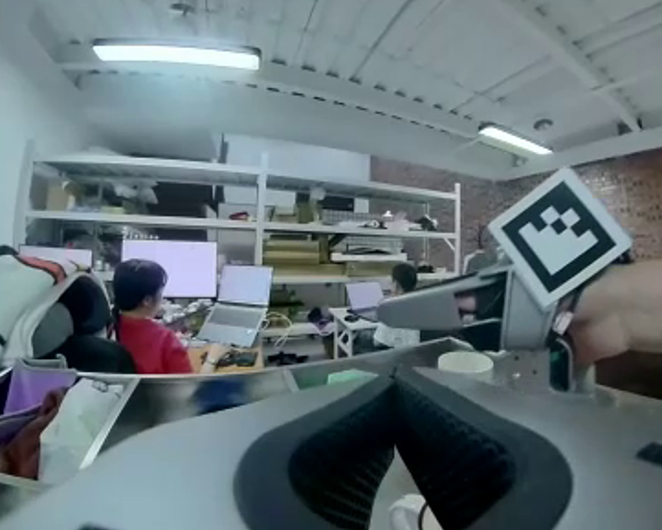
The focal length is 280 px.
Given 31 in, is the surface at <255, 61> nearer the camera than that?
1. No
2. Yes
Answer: 1. No
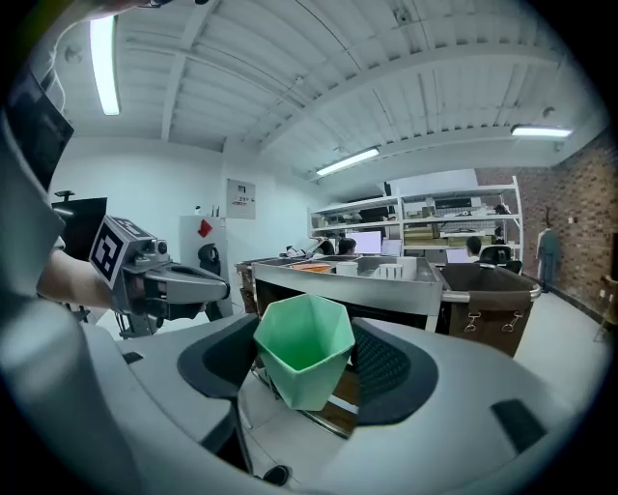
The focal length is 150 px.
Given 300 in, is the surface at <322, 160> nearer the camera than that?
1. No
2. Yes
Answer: 2. Yes
